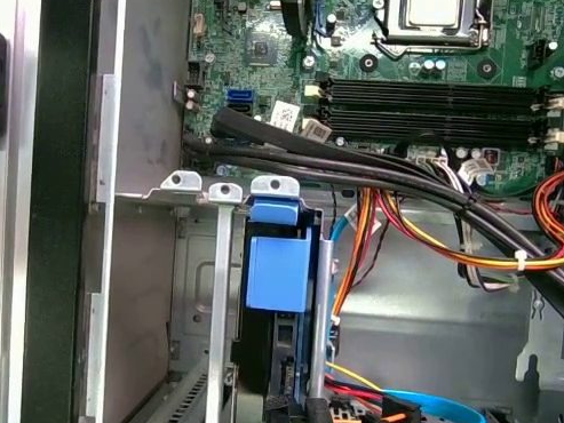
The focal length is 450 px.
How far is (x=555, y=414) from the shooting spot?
27.4cm

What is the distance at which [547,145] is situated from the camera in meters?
0.29

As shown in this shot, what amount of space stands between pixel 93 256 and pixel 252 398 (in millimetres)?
77

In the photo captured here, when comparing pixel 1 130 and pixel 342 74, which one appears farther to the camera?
pixel 1 130

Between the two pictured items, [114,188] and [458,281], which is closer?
[114,188]

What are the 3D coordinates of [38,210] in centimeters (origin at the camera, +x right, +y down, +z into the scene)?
(-8.3, 0.0, 15.1)

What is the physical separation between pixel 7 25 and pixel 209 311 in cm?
26.1

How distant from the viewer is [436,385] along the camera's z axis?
0.31 m

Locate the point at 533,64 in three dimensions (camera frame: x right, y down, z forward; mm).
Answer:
(156, -91, 288)

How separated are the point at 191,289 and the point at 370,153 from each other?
0.525 ft

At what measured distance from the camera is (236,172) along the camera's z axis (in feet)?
1.01

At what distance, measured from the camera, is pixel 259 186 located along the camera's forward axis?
161 millimetres

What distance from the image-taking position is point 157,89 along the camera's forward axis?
26.4 centimetres

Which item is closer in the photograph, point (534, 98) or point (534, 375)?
point (534, 375)

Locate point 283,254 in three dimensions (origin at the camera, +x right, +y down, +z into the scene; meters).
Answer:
(0.000, 0.015, 0.161)

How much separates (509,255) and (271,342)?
13.0 centimetres

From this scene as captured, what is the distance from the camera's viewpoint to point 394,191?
0.24m

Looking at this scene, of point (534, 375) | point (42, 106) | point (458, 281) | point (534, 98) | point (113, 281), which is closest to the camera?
point (42, 106)

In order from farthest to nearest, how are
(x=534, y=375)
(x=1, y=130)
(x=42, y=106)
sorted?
(x=1, y=130)
(x=534, y=375)
(x=42, y=106)

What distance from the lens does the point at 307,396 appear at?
0.557 feet

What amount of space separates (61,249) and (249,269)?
0.212 ft

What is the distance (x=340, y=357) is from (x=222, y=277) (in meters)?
0.18

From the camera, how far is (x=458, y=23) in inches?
11.61
